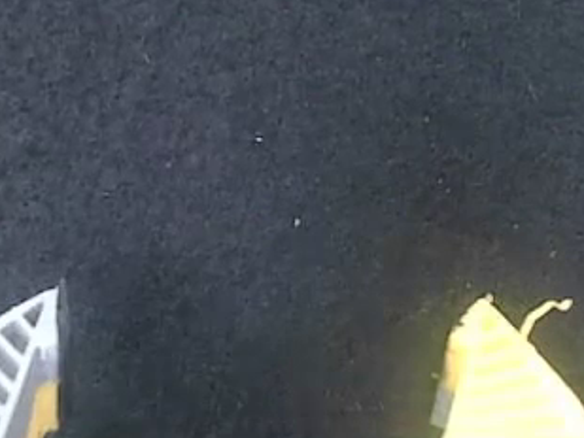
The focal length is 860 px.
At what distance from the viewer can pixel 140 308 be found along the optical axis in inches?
6.08

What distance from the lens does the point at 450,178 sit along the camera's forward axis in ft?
0.596

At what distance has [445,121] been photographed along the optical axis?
0.183 metres

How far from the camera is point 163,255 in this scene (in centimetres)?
15.8

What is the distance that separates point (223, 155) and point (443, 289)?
51 mm

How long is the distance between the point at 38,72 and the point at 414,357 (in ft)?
0.294

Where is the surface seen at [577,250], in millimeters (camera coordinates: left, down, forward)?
(-57, 6, 189)

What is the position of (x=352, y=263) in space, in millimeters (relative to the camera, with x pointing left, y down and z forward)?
(-11, 9, 171)

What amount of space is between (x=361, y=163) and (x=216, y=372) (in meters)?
0.051

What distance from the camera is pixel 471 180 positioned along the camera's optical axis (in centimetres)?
18.3

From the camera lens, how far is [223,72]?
0.168 metres

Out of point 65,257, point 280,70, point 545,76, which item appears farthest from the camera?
point 545,76

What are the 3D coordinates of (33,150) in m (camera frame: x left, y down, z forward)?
(0.047, -0.013, 0.152)

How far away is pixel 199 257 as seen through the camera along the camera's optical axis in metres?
0.160

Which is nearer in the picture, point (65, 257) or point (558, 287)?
point (65, 257)

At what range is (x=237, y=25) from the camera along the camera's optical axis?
17.1 cm

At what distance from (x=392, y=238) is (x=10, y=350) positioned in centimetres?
8.8

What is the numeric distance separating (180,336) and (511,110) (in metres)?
0.086

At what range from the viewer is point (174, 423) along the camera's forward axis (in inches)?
6.03

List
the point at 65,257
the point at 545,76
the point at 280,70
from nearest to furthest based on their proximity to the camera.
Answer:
the point at 65,257 → the point at 280,70 → the point at 545,76

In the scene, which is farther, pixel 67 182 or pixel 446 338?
pixel 446 338

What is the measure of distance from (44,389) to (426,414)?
8.4 cm
